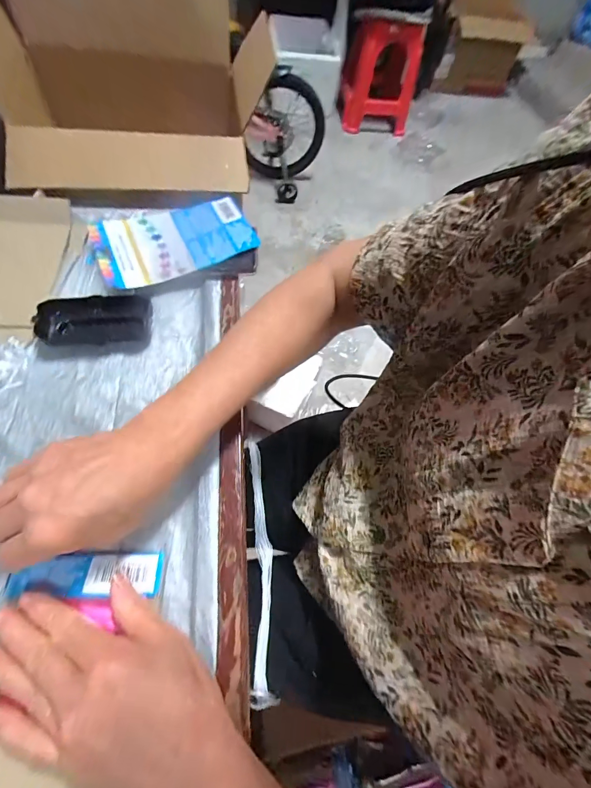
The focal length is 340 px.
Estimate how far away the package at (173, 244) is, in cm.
41.5
